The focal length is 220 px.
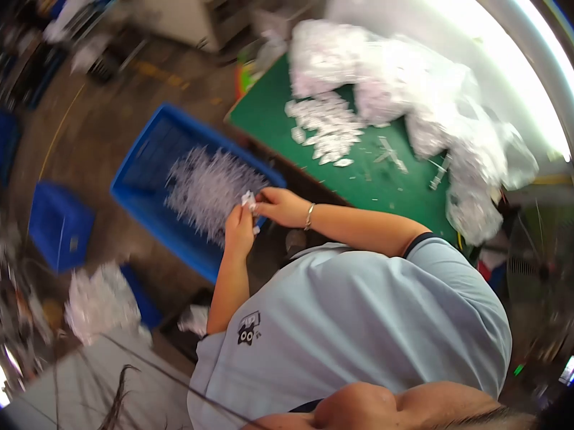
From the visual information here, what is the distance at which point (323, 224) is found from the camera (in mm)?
402

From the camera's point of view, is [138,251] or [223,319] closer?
[223,319]

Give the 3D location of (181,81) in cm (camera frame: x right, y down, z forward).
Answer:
(-86.9, -110.7, 142.8)

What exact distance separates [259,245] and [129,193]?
2.996 feet

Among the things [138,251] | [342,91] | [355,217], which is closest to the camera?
[355,217]

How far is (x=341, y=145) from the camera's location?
66.3 cm

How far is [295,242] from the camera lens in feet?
4.422

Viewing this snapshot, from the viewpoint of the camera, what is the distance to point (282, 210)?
42.1cm

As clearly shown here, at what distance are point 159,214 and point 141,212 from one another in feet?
0.556

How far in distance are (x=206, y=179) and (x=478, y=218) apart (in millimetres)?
1330

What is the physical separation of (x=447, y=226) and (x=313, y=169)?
0.598m

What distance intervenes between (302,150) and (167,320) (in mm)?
1387

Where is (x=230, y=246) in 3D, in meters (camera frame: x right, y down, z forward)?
(-0.114, 0.063, 0.430)

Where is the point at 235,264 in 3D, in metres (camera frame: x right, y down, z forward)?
(-0.104, 0.100, 0.429)

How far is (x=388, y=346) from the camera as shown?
17.4 cm

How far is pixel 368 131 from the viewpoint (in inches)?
26.46

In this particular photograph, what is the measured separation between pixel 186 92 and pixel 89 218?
56.98 inches

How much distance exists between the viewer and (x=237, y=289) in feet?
1.399

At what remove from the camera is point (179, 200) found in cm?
136.9

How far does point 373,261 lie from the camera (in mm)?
275

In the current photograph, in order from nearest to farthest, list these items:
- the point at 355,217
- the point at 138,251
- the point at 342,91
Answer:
the point at 355,217 → the point at 342,91 → the point at 138,251

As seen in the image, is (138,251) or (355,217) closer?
(355,217)
